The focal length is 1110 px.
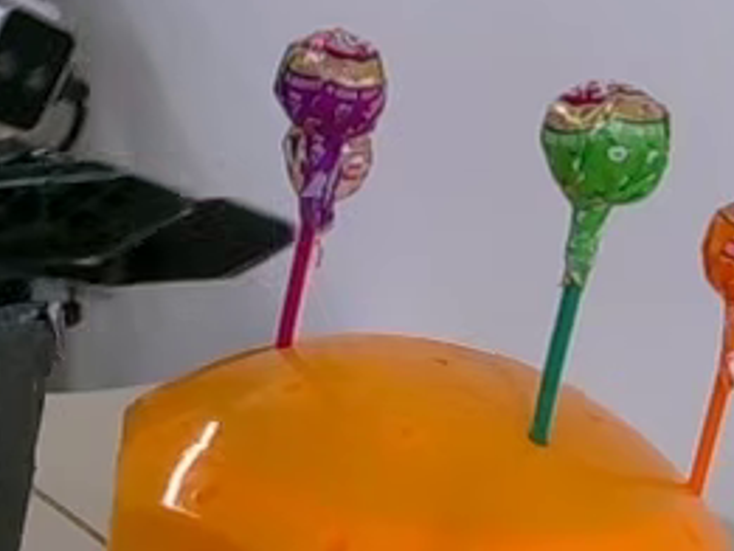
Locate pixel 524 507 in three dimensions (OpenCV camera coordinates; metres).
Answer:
(0.030, 0.045, 0.212)

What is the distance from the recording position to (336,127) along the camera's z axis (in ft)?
0.812

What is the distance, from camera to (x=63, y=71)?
14.35 inches

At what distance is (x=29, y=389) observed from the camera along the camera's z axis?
0.095m

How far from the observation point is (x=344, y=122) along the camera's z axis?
24.7 cm

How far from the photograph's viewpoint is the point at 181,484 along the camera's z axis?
9.05 inches

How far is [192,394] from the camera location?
0.260m

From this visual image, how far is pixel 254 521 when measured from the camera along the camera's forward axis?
0.217 meters

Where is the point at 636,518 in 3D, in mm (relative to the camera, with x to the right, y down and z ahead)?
(52, 47, 213)

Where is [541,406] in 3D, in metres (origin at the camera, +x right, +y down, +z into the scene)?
(0.039, 0.029, 0.244)

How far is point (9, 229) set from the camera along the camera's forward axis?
327mm

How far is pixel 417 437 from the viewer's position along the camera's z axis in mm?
234
